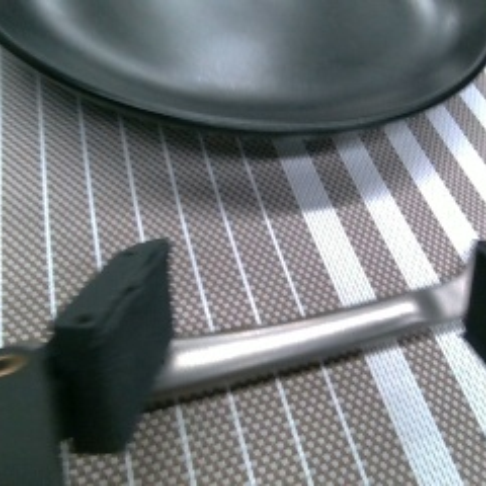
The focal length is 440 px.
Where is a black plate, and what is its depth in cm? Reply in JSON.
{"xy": [264, 65], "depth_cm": 17.5}
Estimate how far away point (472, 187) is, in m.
0.162
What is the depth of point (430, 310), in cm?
12.7
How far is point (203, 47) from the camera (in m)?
0.176
